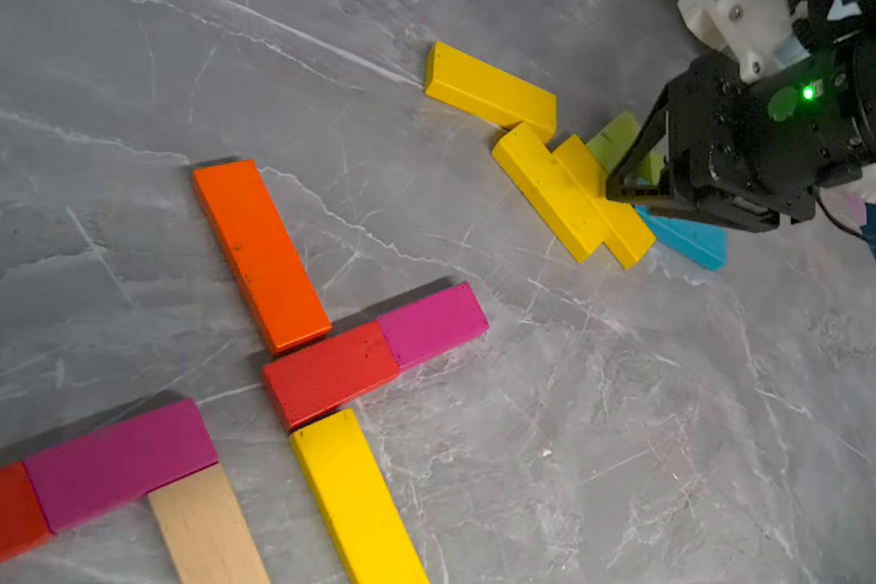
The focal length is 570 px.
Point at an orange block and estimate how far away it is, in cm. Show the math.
Pixel: (236, 201)
Edges: (220, 164), (303, 344)
Apparent span = sqrt((303 - 220)**2 + (344 - 164)**2) = 198 px
Physical span ~ 9.2 cm
Distance = focal length * physical span / apparent span = 570 * 9.2 / 198 = 26.5 cm
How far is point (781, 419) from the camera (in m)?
0.447
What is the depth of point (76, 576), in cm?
22.4
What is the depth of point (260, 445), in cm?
26.8
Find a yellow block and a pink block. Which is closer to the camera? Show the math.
Yellow block: pixel (333, 452), depth ~ 26.8 cm
Pink block: pixel (105, 469), depth ~ 22.6 cm
Comparison: 22.6 < 26.8
Answer: pink block
